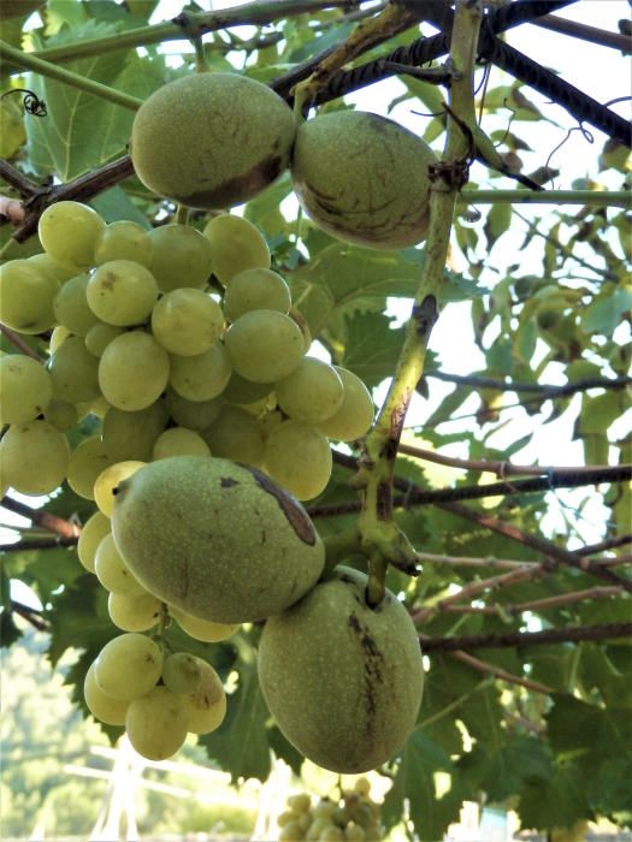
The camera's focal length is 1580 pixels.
the surface at (172, 342) camera range: 44.6cm.
straight-line distance the green walnut located at (216, 538) to the green grape located at (133, 371): 9.1cm.
closer to camera (the green walnut located at (216, 538) vs the green grape located at (133, 371)): The green walnut.
the surface at (376, 146) camera range: 46.4cm.
